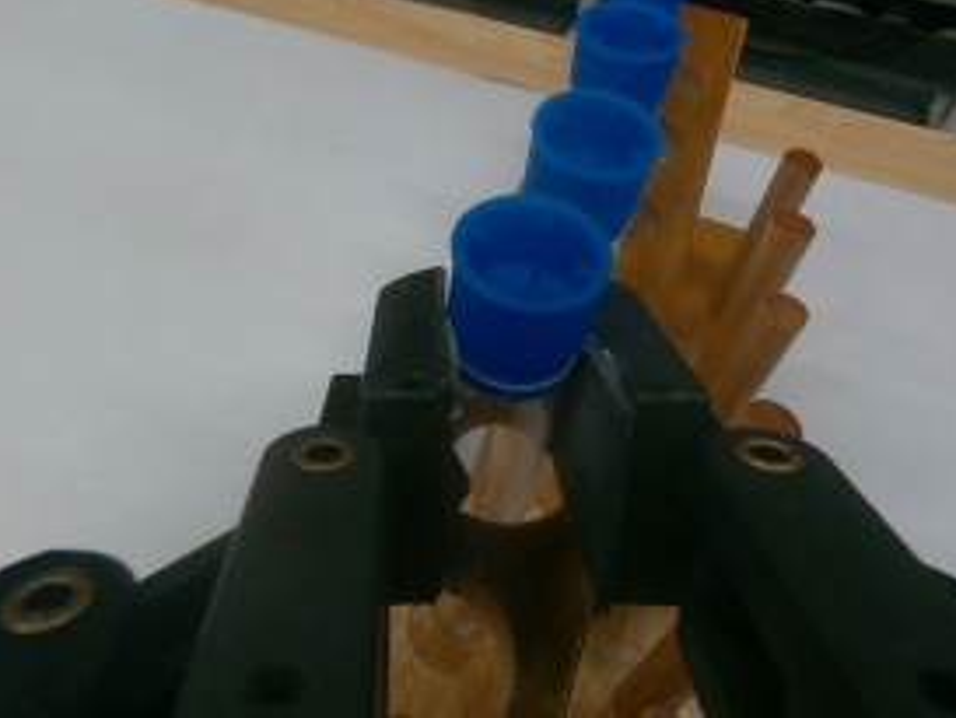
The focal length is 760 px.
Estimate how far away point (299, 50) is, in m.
0.36
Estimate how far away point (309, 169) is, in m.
0.29
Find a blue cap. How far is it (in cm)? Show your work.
Location: (534, 257)
Edge pixels: (449, 297), (600, 297)
Span in the image = 600 − 449 = 151 px
Real span ≈ 1.5 cm
Distance = focal length × real span / span in the image = 760 × 1.5 / 151 = 7.5 cm
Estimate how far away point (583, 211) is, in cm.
8.1
